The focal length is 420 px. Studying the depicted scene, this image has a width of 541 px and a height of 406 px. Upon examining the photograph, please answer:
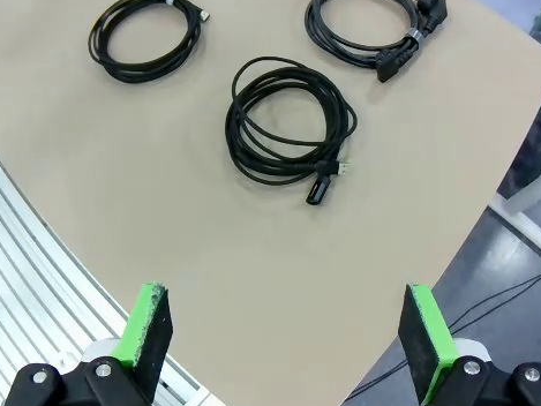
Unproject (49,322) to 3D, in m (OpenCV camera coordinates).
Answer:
(-0.337, 0.185, 0.558)

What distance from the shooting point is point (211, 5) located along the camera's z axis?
20.38 inches

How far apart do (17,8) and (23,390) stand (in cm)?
71.4

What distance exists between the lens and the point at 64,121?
0.484 metres

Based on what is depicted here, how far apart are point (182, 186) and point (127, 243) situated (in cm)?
8.7

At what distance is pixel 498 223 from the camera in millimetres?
1273

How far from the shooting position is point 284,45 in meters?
0.489

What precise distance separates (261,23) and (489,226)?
1.121m

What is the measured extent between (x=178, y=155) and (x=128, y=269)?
0.137 m

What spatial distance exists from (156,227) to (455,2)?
19.24 inches

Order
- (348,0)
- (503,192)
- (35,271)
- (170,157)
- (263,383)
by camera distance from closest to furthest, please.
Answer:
(263,383)
(170,157)
(348,0)
(35,271)
(503,192)

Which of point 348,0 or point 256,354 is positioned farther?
point 348,0

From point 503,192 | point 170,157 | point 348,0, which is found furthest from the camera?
point 503,192

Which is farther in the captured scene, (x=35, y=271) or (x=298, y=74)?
(x=35, y=271)

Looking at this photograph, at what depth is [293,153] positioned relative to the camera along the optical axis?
0.447m

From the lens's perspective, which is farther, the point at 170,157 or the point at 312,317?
the point at 170,157

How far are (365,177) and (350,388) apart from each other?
0.713ft

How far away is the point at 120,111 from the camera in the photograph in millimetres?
480

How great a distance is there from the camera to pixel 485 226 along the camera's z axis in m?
1.275

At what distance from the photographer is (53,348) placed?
1.791 feet

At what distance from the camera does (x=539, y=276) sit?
3.964 feet

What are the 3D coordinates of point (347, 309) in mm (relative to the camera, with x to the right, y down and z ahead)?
(76, 105, 398)

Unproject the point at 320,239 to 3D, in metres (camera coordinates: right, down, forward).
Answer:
(0.050, 0.037, 0.419)
